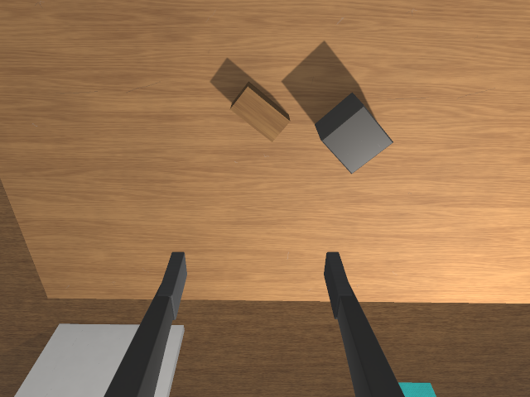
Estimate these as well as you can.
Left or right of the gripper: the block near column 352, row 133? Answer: right
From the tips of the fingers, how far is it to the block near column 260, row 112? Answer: 0.273 metres
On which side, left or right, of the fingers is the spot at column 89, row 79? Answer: left
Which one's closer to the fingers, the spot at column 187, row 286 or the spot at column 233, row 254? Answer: the spot at column 233, row 254
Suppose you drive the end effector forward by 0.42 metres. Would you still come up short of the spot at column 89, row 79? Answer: nope
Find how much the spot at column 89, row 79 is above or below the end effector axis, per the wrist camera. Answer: up 0.027 metres
